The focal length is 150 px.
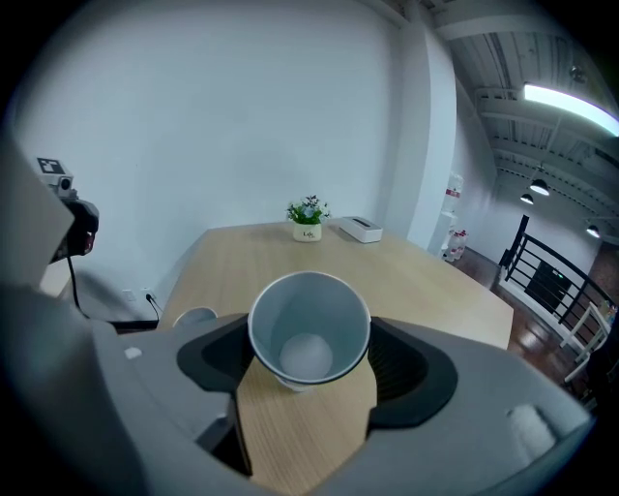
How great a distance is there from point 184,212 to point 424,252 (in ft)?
3.934

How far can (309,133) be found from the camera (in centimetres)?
66.1

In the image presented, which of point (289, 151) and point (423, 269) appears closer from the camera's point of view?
point (423, 269)

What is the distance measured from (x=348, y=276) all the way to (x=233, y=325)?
0.379 meters

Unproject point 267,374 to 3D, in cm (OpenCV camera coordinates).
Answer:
(-6.7, 19.9, 17.8)

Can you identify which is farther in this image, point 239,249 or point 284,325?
point 239,249

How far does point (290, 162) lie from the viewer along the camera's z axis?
0.703 metres

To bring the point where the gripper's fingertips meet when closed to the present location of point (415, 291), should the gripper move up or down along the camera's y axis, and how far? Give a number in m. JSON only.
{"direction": "down", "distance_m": 0.075}

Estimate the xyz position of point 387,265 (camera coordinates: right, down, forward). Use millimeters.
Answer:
(262, 68, 463)

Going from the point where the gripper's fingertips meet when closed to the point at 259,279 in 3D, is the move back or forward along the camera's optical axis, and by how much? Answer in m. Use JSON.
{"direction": "forward", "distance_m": 0.274}

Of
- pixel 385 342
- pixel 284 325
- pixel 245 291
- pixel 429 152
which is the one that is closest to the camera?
pixel 385 342

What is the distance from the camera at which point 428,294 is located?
33.6cm

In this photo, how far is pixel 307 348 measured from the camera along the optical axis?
105 mm

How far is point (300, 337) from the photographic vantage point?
4.19 inches

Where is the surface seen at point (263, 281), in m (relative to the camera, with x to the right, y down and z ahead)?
(-0.126, 0.095, 0.375)

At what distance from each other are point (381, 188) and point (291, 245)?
81.8 centimetres

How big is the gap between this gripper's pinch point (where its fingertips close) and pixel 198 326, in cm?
7.1

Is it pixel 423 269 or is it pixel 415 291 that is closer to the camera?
pixel 415 291

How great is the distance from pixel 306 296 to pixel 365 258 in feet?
1.476

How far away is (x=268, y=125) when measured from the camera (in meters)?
0.584

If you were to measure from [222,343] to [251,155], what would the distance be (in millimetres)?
797

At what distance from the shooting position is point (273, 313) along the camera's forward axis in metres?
0.094

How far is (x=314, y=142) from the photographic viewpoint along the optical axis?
69.3 cm

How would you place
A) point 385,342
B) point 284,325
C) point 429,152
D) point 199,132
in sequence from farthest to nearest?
point 429,152
point 199,132
point 284,325
point 385,342

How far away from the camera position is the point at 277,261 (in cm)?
46.5

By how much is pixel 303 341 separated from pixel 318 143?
0.871 m

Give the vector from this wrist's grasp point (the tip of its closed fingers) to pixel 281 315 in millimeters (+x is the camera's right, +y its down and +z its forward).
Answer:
(-14, -3, -9)
